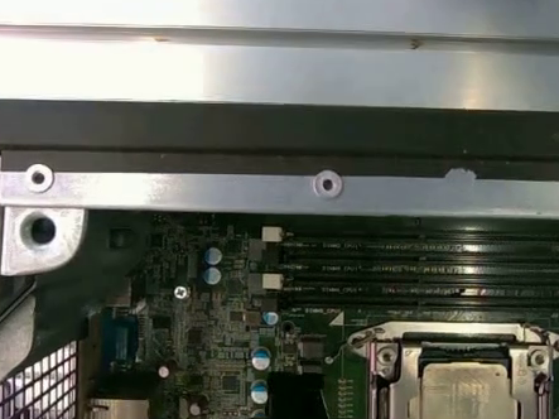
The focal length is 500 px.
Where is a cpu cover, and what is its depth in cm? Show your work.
Location: (401, 390)
Edges: (368, 396), (552, 400)
Apparent size = √((552 - 368)² + (400 - 396)²) = 184 px
Real size ≈ 8.3 cm
Depth = focal length · real size / apparent size = 500 · 8.3 / 184 = 22.6 cm
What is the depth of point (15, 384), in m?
0.15
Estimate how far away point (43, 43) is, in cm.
26.5
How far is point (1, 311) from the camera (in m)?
0.10
